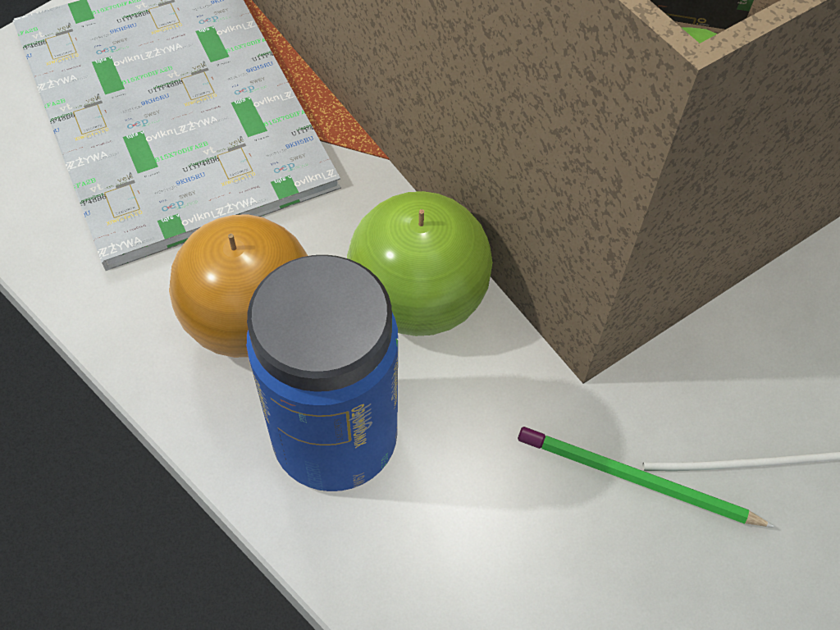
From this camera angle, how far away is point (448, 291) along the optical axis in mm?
463

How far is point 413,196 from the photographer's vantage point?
1.574 ft

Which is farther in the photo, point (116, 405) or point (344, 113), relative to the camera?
point (344, 113)

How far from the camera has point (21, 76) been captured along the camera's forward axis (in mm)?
600

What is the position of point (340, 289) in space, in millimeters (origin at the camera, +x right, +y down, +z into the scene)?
(-32, -10, 384)

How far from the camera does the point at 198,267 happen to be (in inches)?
17.93

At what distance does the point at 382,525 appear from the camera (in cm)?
45.8

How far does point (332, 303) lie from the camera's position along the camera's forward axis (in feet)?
1.248

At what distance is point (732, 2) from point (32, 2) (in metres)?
1.341

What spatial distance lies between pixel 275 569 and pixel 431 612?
74 millimetres

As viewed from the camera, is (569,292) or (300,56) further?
(300,56)

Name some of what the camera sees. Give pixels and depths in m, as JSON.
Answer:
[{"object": "book", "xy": [170, 118], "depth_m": 0.572}]

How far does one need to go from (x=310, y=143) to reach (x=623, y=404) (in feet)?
0.763

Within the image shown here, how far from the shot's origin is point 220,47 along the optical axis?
603 mm

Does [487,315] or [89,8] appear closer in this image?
[487,315]

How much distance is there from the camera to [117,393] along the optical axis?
0.490m

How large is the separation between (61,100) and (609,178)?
0.355m

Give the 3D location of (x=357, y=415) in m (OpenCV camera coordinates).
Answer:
(-0.026, 0.041, 0.396)
